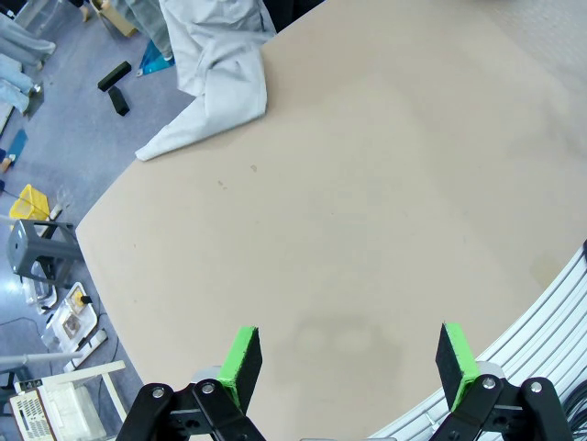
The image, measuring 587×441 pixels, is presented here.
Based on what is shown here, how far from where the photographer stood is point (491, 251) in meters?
0.376

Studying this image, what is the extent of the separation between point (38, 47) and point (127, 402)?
308.7 centimetres

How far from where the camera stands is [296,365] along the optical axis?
420 mm

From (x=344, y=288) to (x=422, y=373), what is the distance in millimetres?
154

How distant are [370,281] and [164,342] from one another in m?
0.332

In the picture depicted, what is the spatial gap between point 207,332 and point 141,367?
6.14 inches

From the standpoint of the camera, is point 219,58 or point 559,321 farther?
point 219,58

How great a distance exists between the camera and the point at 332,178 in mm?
452

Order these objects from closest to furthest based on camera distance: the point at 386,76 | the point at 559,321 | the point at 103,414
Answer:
the point at 559,321, the point at 386,76, the point at 103,414

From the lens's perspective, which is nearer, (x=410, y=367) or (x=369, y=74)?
(x=410, y=367)

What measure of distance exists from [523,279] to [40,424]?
155.6 centimetres

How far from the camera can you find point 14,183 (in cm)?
208.4

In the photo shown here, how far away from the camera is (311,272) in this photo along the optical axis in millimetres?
437

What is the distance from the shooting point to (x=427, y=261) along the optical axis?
0.398 meters

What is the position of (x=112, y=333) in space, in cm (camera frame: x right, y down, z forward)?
(-95.5, 57.5, 150.3)

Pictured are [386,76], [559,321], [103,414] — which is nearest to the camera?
[559,321]

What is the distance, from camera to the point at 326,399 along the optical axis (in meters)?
0.401

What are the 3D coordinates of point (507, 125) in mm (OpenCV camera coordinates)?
(310, -143, 392)

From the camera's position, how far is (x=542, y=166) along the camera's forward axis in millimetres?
369

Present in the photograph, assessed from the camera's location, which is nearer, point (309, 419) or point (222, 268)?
point (309, 419)

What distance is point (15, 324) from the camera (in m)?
1.821

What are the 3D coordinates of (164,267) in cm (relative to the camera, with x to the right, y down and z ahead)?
(-20.6, 6.9, 50.1)

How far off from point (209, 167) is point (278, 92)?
0.163 m
